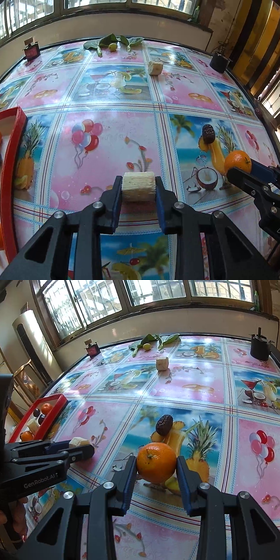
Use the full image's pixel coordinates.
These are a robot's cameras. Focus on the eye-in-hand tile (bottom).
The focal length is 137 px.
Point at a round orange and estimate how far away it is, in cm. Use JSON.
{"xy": [156, 461], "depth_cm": 10.3}
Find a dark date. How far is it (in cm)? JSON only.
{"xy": [164, 424], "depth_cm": 16.0}
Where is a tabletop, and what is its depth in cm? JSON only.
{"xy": [267, 468], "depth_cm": 10.8}
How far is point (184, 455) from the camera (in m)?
0.15
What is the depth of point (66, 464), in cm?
11.0
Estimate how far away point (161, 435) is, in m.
0.17
